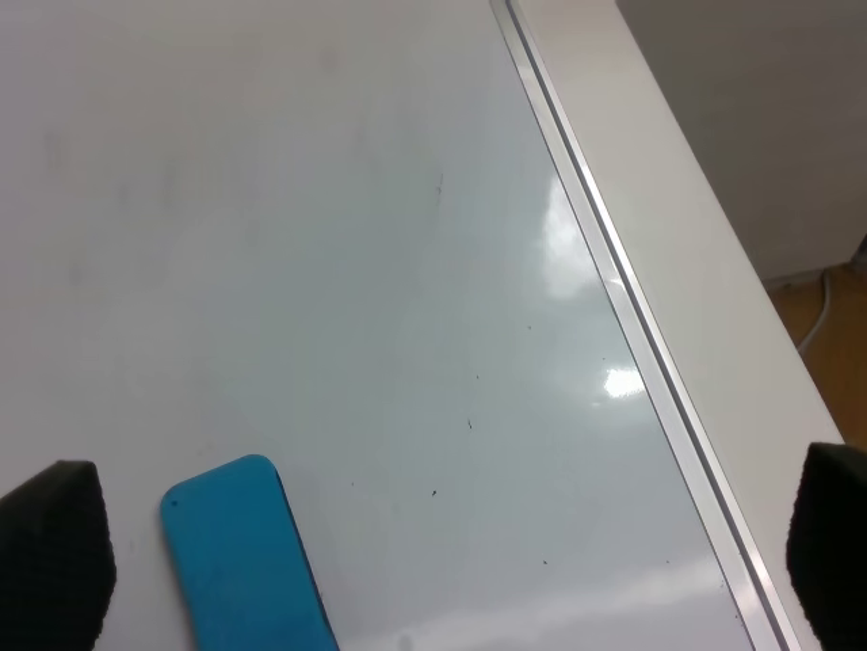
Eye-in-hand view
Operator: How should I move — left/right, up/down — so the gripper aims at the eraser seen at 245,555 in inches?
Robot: left 3.2 inches, down 5.6 inches
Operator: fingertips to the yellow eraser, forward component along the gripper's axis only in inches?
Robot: not visible
